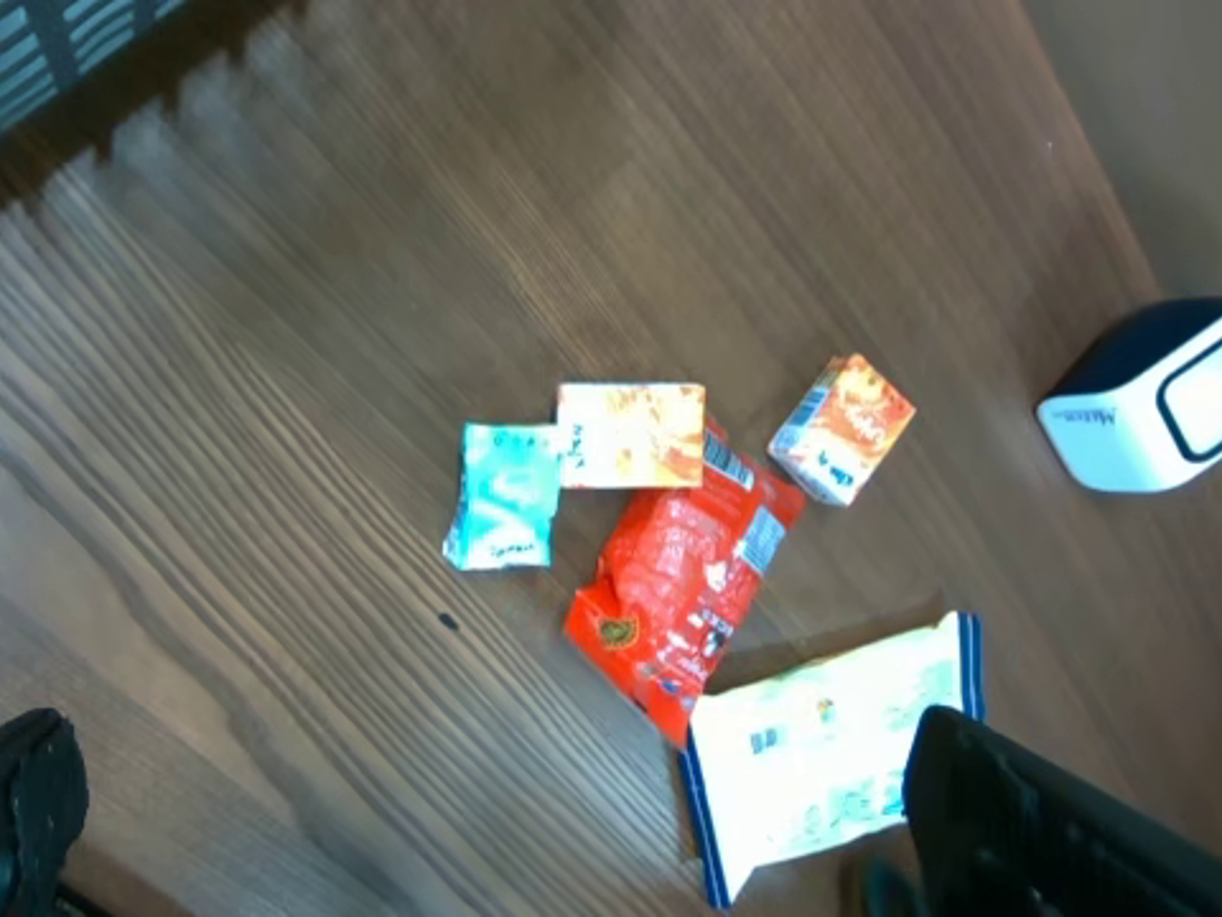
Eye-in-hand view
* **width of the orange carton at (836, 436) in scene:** 76 mm
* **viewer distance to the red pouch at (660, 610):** 430 mm
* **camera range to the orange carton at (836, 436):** 466 mm
